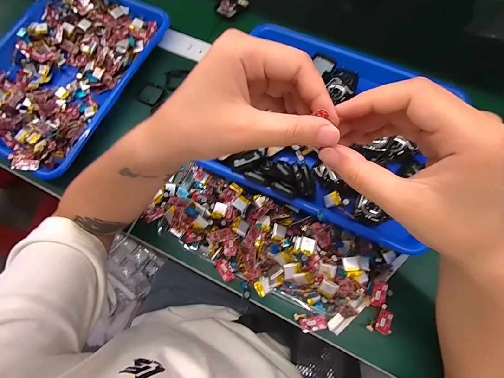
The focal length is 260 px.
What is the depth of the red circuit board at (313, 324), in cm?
30.8
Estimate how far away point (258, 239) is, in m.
0.308
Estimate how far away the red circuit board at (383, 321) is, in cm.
31.1
